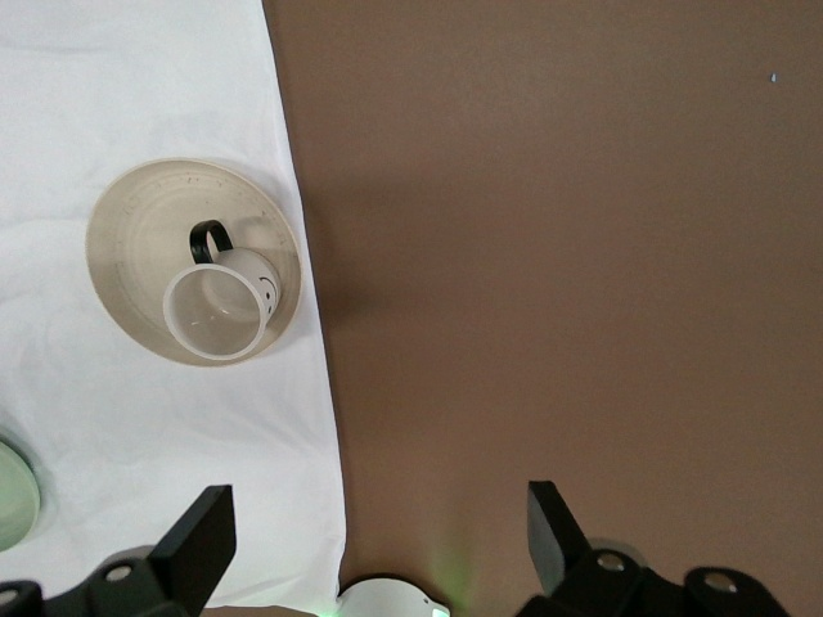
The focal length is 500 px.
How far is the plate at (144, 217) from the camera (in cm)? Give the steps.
True span: about 22.0 cm
Edges: (88, 262), (298, 262)
Span in the image = 298 - 88 = 210 px
Distance from the camera = focal length * true span / span in the image = 500 * 22.0 / 210 = 52.4 cm
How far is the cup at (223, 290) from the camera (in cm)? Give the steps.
True span: about 11.3 cm
Edges: (197, 353), (242, 248)
Span in the image = sqrt((242 - 197)^2 + (353 - 248)^2) = 114 px
Distance from the camera = focal length * true span / span in the image = 500 * 11.3 / 114 = 49.6 cm
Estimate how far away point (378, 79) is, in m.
0.48
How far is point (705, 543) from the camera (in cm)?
66.7
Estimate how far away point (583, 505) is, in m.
0.65
